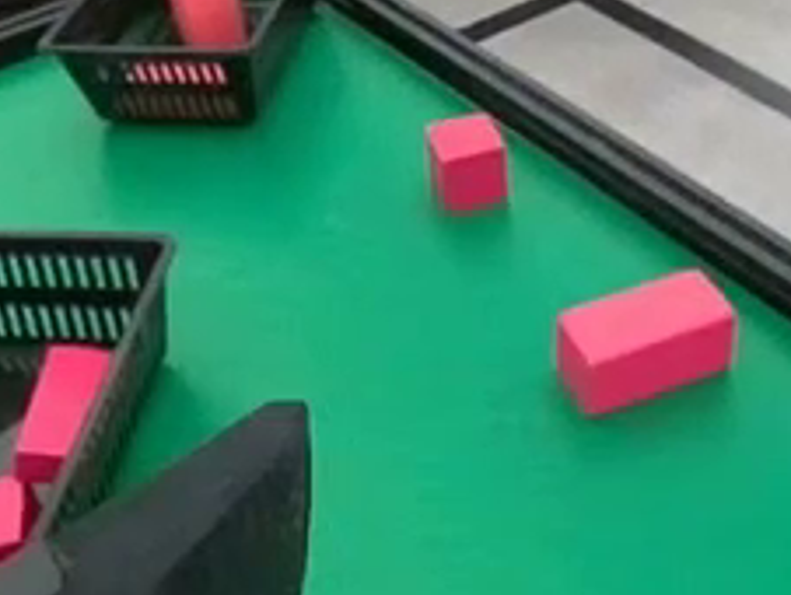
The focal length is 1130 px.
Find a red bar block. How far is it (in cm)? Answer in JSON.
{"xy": [467, 169], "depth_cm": 50.6}
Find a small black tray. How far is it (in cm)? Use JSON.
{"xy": [148, 82], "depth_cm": 56.0}
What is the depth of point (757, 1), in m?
2.343
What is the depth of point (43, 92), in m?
0.620
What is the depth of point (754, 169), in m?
1.906
